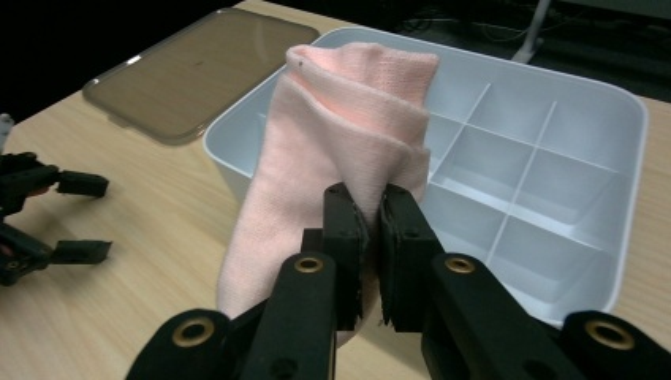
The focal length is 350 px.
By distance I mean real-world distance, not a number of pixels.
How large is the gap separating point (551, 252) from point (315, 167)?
22.1 cm

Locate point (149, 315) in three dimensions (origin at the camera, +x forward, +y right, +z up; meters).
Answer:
(0.278, -0.151, -0.103)

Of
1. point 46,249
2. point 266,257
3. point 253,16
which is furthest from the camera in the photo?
point 253,16

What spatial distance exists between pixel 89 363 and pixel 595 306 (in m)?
0.343

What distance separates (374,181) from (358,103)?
0.80 inches

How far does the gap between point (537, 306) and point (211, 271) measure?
0.264 meters

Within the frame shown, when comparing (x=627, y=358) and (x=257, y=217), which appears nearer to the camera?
(x=627, y=358)

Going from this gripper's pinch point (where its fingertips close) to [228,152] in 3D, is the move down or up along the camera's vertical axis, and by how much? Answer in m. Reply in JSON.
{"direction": "up", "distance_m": 0.041}

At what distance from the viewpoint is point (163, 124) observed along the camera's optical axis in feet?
1.410

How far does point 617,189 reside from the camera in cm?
24.6

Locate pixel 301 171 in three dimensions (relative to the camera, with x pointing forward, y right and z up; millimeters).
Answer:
(99, -10, 5)

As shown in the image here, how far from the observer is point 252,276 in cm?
9.7

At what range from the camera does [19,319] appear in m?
0.283

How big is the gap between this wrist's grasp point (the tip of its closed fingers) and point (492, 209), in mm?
175

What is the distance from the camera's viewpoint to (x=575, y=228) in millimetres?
292

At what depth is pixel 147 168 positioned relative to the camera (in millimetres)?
386

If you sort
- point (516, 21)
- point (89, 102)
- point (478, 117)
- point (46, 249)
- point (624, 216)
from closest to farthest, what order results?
point (624, 216) → point (46, 249) → point (478, 117) → point (89, 102) → point (516, 21)

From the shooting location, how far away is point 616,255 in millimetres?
200

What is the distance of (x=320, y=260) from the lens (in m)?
0.070

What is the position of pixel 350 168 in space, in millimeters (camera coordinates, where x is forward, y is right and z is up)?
(90, 4, 5)

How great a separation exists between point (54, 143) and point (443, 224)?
1.548 ft

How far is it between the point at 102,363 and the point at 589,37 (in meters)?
2.061

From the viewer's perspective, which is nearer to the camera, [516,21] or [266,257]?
[266,257]

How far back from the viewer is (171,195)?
14.10 inches

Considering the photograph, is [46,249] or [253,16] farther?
[253,16]

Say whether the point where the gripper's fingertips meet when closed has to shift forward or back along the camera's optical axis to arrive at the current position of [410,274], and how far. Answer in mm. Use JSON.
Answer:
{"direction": "back", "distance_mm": 38}

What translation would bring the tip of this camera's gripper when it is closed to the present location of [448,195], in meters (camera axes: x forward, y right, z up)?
(0.154, 0.079, 0.002)
